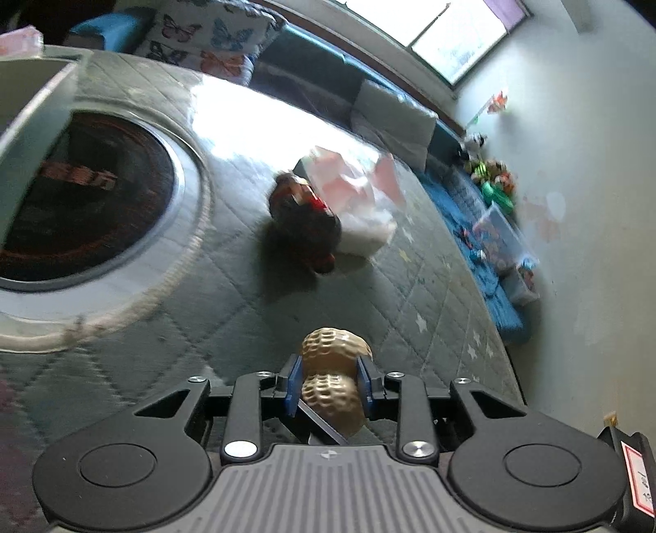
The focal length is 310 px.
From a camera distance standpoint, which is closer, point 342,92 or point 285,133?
point 285,133

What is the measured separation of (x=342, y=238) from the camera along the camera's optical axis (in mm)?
292

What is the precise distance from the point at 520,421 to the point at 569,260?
201.6cm

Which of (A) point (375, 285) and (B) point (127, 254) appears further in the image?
(A) point (375, 285)

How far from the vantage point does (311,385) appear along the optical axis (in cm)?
14.7

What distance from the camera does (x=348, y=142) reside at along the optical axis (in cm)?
55.4

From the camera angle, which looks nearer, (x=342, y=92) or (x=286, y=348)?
(x=286, y=348)

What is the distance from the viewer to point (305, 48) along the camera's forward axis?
1.338 meters

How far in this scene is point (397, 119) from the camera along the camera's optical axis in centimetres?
167.7

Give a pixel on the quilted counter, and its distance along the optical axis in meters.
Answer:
(230,287), 0.221 meters

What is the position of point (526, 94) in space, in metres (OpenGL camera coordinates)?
(1.601, 1.584, -1.705)

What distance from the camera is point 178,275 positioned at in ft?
0.658

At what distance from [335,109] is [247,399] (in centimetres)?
190.8

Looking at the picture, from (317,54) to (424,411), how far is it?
75.13 inches

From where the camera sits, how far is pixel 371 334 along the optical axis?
0.923 ft

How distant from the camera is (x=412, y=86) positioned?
1992 millimetres

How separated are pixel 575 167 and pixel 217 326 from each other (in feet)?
7.428

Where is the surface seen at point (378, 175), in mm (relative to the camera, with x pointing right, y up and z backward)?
(58, 133, -337)
